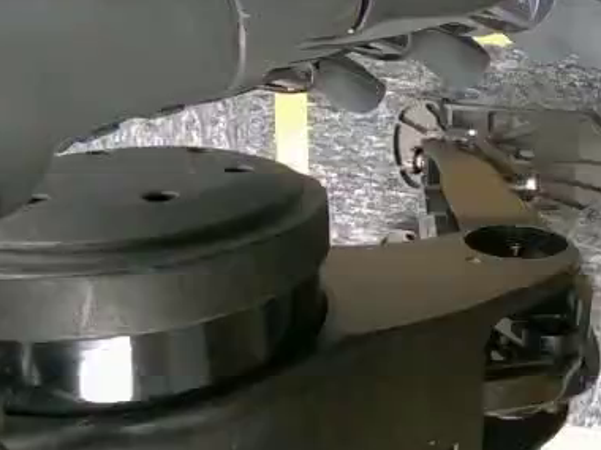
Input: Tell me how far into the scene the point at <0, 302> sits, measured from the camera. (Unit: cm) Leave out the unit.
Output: 16.5
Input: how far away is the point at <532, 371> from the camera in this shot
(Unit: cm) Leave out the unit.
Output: 25.2
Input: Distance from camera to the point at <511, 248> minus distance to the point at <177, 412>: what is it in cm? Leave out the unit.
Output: 12.2
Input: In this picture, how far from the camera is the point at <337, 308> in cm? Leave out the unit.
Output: 22.3
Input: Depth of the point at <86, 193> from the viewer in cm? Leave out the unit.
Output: 19.0
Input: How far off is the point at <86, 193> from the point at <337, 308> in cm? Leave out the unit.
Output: 8.2
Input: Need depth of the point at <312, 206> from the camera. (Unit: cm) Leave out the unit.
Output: 19.8
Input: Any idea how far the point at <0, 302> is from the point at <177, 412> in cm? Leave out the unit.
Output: 4.8
